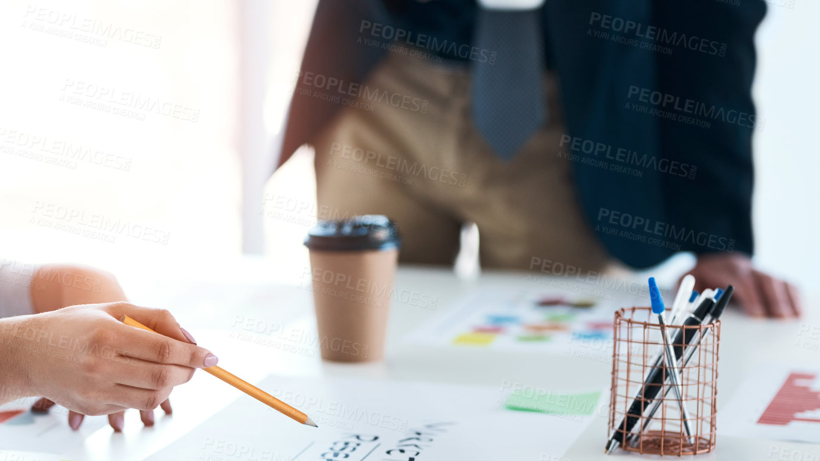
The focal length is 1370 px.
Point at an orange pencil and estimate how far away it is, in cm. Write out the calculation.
Location: (245, 387)
Opposite edges: (121, 319), (318, 427)
Apparent span = sqrt((318 - 121)^2 + (427 - 319)^2) = 225 px
Actual span ≈ 16.0 cm
Distance = focal length * actual span / apparent span = 1370 * 16.0 / 225 = 97.4 cm
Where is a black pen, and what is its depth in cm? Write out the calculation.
Location: (689, 354)
Opposite edges: (633, 443), (730, 286)
Apparent span = sqrt((730 - 633)^2 + (443 - 286)^2) = 185 px
Actual span ≈ 13.5 cm
Distance = focal length * actual span / apparent span = 1370 * 13.5 / 185 = 100.0 cm
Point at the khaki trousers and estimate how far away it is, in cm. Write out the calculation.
Location: (450, 174)
Opposite edges: (334, 120), (606, 252)
Apparent span = sqrt((606 - 334)^2 + (252 - 120)^2) = 302 px
Actual span ≈ 36.8 cm
Distance = focal length * actual span / apparent span = 1370 * 36.8 / 302 = 166.9 cm
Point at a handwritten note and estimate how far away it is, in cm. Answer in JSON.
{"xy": [371, 452], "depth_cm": 102.2}
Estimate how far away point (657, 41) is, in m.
1.531
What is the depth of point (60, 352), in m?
0.942
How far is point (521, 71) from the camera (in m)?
1.556
